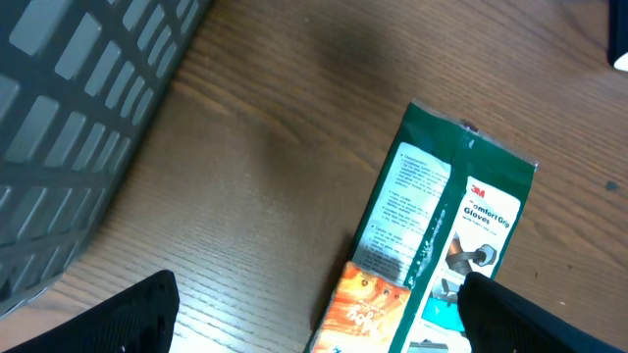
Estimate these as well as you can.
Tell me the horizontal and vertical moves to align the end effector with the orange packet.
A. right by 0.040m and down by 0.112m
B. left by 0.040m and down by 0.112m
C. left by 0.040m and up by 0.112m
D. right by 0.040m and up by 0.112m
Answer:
A
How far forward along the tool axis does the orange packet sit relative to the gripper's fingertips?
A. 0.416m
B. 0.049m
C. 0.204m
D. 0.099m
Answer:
D
